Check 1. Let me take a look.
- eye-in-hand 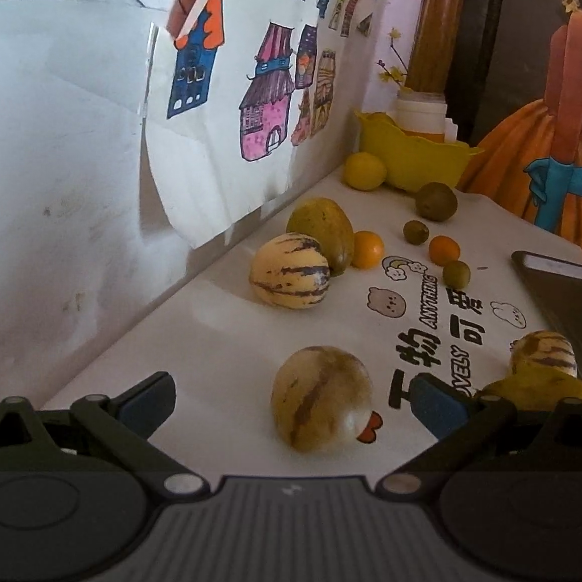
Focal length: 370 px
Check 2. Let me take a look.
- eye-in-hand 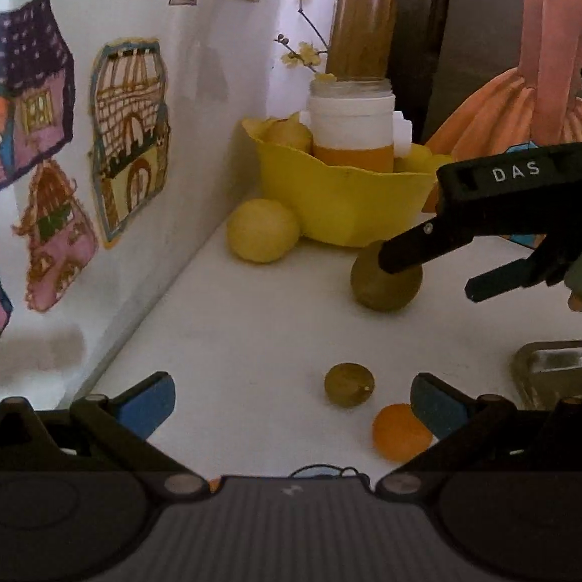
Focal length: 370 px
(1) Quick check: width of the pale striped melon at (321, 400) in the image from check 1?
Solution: approx. 4.5 cm
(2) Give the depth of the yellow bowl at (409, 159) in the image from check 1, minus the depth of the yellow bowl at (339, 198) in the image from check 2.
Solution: 19.2 cm
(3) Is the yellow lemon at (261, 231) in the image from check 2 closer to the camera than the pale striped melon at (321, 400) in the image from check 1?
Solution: no
